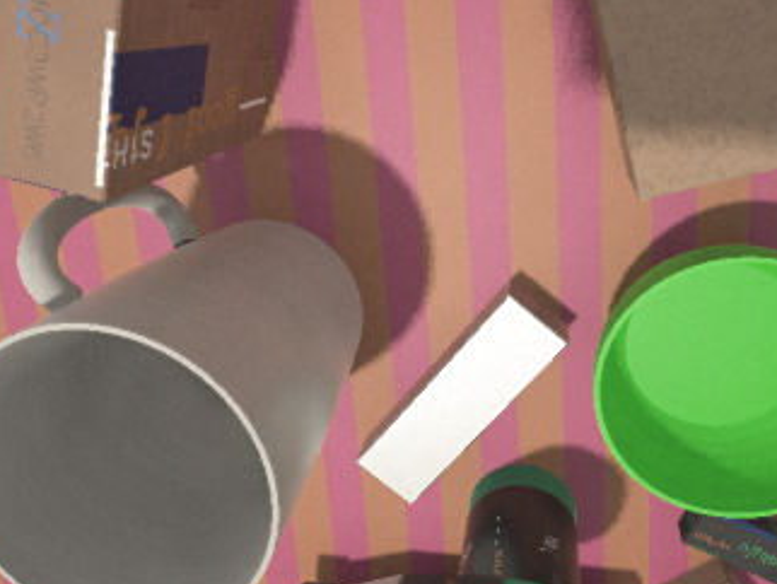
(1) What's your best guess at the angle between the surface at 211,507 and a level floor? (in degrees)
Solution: 87°
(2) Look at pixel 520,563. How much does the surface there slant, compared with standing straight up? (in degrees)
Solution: 0°
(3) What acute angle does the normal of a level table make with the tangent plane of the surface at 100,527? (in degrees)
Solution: 2°
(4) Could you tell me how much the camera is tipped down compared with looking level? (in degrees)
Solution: 66°
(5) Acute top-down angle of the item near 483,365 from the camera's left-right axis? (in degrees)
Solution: 53°
